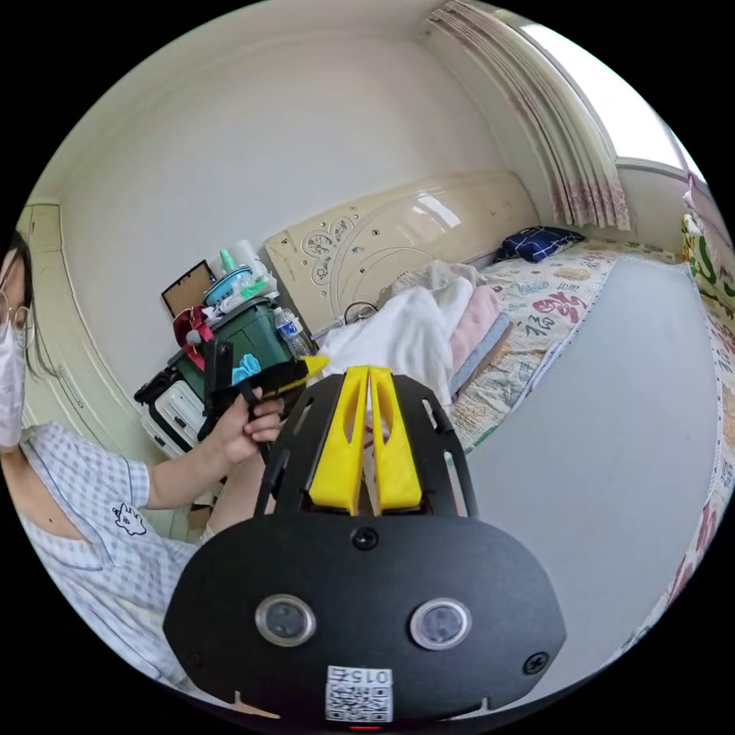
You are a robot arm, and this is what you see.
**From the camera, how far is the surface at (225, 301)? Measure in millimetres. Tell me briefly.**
The surface at (225, 301) has a depth from the camera of 1123 millimetres.

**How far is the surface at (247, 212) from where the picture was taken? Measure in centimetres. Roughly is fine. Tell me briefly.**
Relative to the camera, the surface at (247, 212) sits at a depth of 138 centimetres.

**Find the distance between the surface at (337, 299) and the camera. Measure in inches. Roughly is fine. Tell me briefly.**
From the lens, the surface at (337, 299) is about 66 inches away.

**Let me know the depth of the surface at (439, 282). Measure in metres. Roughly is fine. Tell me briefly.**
The camera is separated from the surface at (439, 282) by 1.27 metres.

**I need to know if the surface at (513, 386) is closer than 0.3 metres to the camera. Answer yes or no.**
no

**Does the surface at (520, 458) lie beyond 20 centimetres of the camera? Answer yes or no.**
yes

